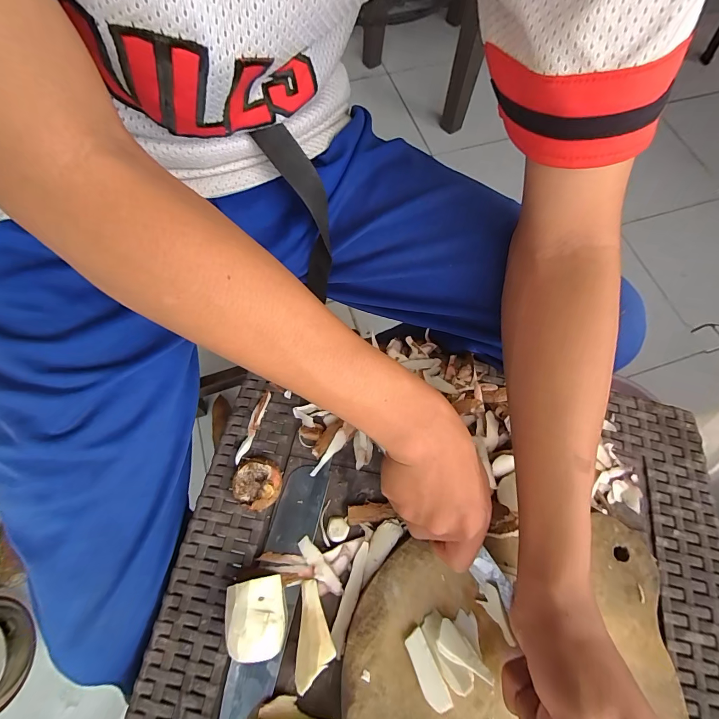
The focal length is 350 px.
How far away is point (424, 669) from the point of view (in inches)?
9.80

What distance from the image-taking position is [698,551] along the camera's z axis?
296 millimetres

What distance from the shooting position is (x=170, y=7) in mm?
133

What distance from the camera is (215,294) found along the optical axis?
0.167m

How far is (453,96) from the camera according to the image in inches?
39.81

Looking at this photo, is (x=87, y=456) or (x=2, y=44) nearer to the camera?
(x=2, y=44)

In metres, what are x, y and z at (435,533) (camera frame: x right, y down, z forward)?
(0.052, 0.119, 0.240)

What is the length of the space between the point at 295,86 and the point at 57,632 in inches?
16.17

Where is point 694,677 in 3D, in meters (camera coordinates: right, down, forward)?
(0.252, 0.239, 0.265)

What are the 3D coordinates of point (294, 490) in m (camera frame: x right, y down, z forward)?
(-0.057, 0.115, 0.310)

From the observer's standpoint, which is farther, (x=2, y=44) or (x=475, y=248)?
(x=475, y=248)

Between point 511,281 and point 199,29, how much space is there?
9.26 inches

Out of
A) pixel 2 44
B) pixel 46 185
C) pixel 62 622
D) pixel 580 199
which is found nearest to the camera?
pixel 2 44

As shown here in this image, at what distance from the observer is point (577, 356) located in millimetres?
227

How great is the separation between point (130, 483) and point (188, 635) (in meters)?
0.125

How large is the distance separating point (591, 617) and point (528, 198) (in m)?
0.270

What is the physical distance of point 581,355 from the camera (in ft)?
0.742

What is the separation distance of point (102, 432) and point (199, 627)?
0.549ft

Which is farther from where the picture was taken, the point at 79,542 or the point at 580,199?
the point at 79,542

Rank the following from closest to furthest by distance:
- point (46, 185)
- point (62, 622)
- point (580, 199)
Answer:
point (46, 185), point (580, 199), point (62, 622)

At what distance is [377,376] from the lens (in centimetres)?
21.3

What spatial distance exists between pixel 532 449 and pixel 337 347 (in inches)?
6.12

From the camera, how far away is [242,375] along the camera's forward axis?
0.646 m
